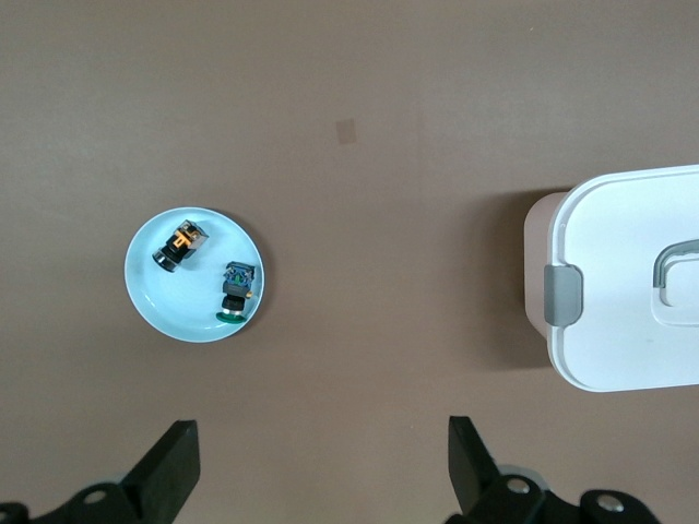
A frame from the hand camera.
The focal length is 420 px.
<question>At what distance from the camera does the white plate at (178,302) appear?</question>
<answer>585 mm</answer>
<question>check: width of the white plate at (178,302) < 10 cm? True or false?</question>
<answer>False</answer>
